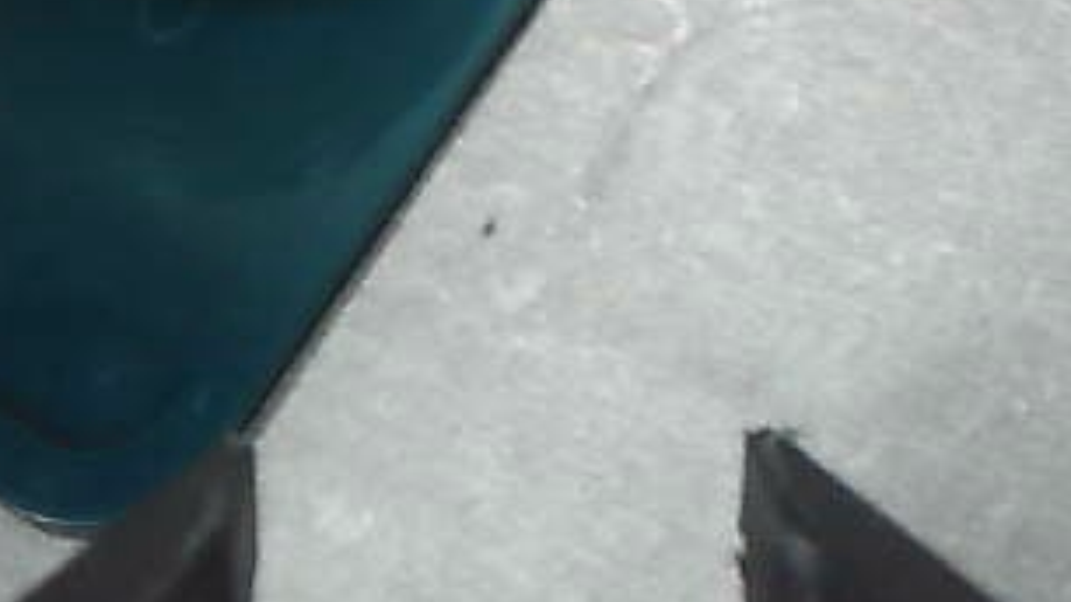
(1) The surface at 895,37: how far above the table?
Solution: It's 0.0 centimetres up.
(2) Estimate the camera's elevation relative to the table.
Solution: The camera is at 27.3 centimetres.
